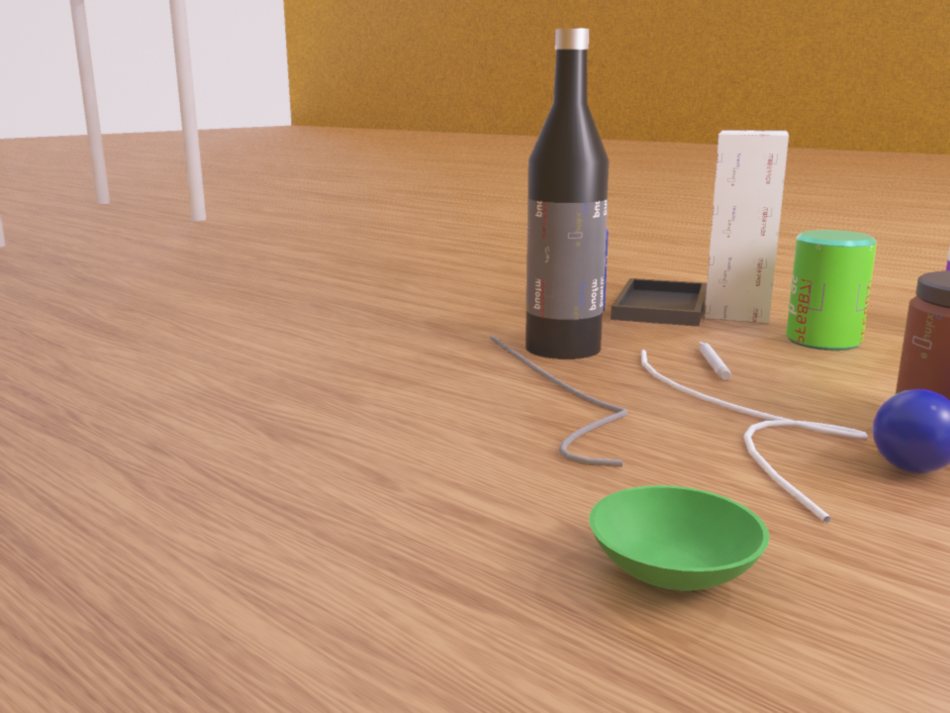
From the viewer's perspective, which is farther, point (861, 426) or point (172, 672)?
point (861, 426)

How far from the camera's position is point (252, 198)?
6.622 ft

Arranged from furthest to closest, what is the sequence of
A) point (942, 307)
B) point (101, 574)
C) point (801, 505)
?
point (942, 307), point (801, 505), point (101, 574)

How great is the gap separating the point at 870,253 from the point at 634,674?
1.951 ft

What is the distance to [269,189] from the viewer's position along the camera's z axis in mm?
2187

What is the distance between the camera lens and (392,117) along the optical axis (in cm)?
496.7

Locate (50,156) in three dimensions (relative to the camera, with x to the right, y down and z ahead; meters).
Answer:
(-1.559, -0.733, 3.186)

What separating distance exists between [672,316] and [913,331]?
1.094 feet

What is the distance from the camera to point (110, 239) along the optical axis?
1495 millimetres

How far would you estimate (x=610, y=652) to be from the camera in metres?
0.407

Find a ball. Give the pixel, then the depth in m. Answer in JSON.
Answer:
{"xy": [914, 431], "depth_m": 0.566}

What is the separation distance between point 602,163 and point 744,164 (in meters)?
0.213

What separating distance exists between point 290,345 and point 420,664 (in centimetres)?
53.7

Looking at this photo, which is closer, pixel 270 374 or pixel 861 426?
pixel 861 426

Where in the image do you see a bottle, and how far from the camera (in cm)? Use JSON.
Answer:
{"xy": [567, 216], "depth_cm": 79.7}

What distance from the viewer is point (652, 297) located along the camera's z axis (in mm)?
1066

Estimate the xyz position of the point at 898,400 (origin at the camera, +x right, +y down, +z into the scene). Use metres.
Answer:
(0.284, 0.030, 0.582)

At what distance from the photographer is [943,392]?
626mm

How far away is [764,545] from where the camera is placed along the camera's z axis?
1.472ft
